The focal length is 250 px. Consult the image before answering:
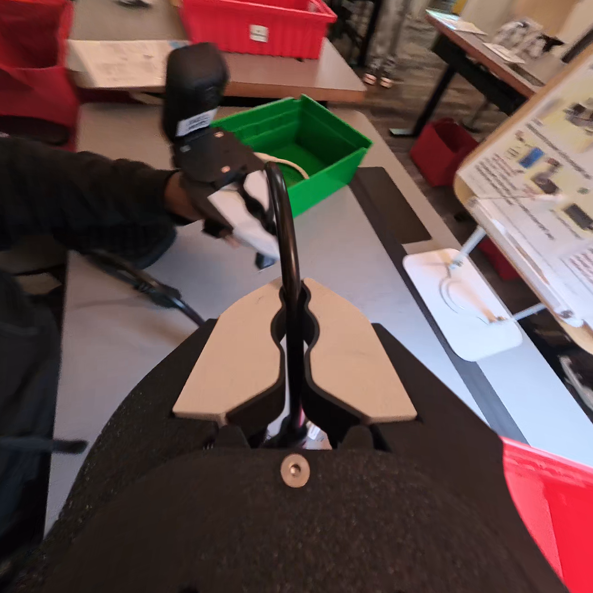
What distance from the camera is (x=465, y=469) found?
0.05m

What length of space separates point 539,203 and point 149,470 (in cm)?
47.6

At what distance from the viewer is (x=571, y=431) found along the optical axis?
40.3 cm

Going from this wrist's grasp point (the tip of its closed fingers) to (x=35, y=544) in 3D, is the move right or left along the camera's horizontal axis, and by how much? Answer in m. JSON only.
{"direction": "left", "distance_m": 0.296}

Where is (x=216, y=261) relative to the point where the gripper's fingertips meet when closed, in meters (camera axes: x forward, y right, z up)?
(0.293, -0.141, 0.053)

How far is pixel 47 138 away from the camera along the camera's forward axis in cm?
57.2

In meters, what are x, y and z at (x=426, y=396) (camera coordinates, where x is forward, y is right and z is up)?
(0.068, 0.035, -0.027)

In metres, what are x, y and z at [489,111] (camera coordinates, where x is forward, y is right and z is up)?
(2.897, 2.249, 2.149)

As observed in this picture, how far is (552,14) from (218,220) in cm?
219.5

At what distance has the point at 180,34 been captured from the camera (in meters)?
0.71

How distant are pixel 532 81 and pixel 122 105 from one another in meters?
1.88

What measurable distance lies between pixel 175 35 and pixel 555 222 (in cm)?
100.5

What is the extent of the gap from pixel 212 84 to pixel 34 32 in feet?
3.49

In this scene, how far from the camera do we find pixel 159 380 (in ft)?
0.24

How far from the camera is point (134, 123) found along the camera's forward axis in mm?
573

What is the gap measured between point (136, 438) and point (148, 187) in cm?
33.1

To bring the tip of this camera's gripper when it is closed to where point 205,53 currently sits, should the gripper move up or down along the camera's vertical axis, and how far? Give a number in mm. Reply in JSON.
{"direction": "up", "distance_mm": 169}

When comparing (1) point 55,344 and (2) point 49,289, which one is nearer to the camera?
(1) point 55,344

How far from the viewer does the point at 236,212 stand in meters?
0.25

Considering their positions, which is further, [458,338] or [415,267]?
[415,267]

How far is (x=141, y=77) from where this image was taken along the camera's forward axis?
566 mm

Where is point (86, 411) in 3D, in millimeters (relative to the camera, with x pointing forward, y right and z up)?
(303, -255, -140)

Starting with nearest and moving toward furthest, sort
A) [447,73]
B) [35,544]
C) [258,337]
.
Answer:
[258,337], [35,544], [447,73]

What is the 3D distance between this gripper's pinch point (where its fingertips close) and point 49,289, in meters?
0.53

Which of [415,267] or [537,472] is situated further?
[415,267]

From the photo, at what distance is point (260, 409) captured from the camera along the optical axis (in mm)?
68

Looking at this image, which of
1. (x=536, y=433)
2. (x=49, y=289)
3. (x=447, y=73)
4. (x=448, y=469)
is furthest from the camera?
(x=447, y=73)
